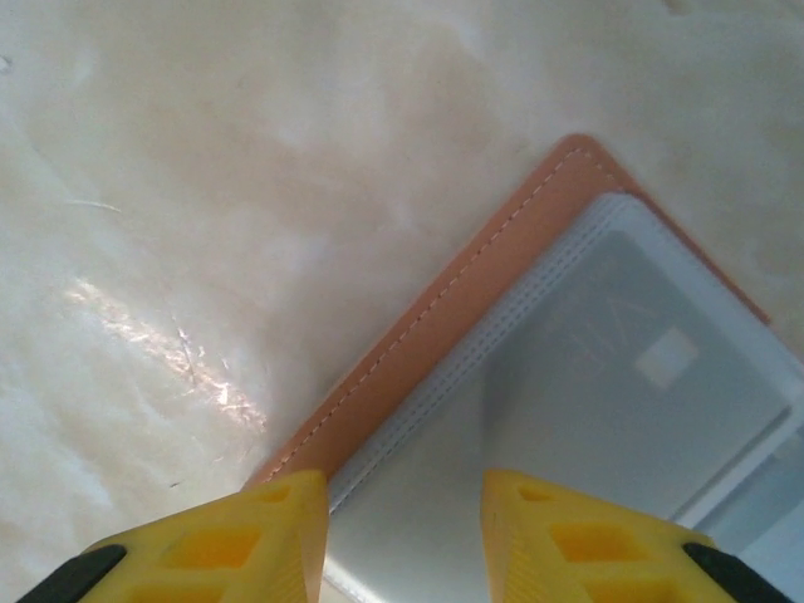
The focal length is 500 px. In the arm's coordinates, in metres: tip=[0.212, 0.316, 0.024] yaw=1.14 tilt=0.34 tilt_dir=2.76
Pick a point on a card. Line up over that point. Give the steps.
Card: at (591, 377)
Going straight down, the gripper lands at: (405, 474)
Offset right in the picture ~ 0.037 m
Offset up in the picture ~ 0.020 m
Picture right, in the arm's axes = (cos(yaw), sin(yaw)) = (cos(1.14), sin(1.14)) = (0.418, 0.909)
Picture up, in the arm's axes = (-sin(yaw), cos(yaw)) = (-0.909, 0.418)
Move = offset right * picture right + offset up * picture up = 0.037 * (0.418, 0.909) + 0.020 * (-0.909, 0.418) = (-0.003, 0.042) m
Goal = tip + move = (0.212, 0.316) + (-0.003, 0.042) = (0.209, 0.358) m
Length of the move = sqrt((-0.003)**2 + 0.042**2) = 0.042 m
Lined up before the move (within 0.02 m)? 0.042 >= 0.02, so no
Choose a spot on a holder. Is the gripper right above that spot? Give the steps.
Holder: at (503, 283)
Going straight down, the gripper lands at: (405, 474)
Offset right in the picture ~ 0.020 m
Offset up in the picture ~ 0.039 m
Picture right, in the arm's axes = (cos(yaw), sin(yaw)) = (cos(1.14), sin(1.14)) = (0.418, 0.909)
Picture up, in the arm's axes = (-sin(yaw), cos(yaw)) = (-0.909, 0.418)
Move = offset right * picture right + offset up * picture up = 0.020 * (0.418, 0.909) + 0.039 * (-0.909, 0.418) = (-0.027, 0.034) m
Goal = tip + move = (0.212, 0.316) + (-0.027, 0.034) = (0.185, 0.350) m
Length of the move = sqrt((-0.027)**2 + 0.034**2) = 0.043 m
Lined up (within 0.02 m)? 0.043 >= 0.02, so no
